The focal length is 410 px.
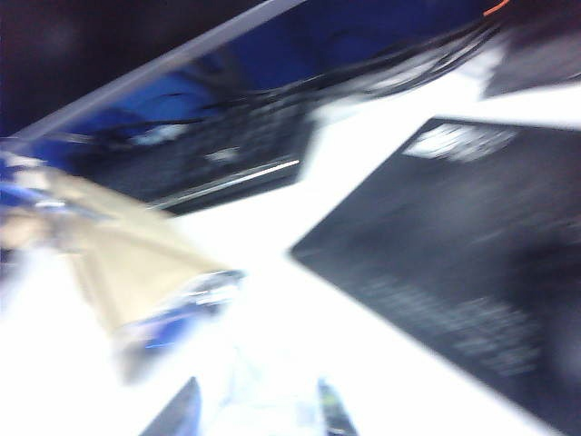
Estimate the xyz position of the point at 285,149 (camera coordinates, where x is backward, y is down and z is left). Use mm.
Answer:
(-402, -66, 10)

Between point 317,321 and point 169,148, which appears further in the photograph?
point 169,148

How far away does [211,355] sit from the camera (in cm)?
29.8

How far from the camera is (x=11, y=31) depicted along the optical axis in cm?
44.3

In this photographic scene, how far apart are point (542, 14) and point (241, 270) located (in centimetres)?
34.6

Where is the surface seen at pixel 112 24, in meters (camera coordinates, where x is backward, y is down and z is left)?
(-0.435, -0.202, 0.192)

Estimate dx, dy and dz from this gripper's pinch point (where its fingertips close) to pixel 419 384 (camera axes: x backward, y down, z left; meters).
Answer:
(-0.116, 0.049, -0.072)

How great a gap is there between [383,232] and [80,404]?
27.3cm

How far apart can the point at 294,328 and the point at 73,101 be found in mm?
402

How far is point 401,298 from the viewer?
0.837 feet

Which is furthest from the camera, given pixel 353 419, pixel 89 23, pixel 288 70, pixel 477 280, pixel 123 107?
pixel 123 107

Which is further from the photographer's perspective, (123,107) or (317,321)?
(123,107)

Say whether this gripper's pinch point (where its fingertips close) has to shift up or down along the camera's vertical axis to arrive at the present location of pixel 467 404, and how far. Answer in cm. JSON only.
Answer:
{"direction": "down", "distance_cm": 5.1}

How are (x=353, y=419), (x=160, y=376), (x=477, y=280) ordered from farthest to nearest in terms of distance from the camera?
(x=160, y=376), (x=477, y=280), (x=353, y=419)

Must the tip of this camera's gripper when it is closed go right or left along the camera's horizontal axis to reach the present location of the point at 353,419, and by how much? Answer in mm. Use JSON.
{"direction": "right", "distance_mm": 39}

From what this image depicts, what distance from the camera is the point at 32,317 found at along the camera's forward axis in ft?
1.574

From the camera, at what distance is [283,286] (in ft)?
1.034

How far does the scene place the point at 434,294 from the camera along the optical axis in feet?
0.808

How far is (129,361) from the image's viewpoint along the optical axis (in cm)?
30.9

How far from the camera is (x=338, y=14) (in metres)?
0.529

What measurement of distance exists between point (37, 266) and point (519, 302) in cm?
61.1

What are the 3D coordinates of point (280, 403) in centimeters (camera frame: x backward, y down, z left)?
(-24.2, 10.9, 0.9)

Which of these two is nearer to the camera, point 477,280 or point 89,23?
point 477,280

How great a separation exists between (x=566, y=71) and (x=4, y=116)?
0.608 m

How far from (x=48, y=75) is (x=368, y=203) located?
1.307ft

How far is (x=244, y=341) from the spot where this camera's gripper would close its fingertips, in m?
0.205

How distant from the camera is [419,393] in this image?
8.21 inches
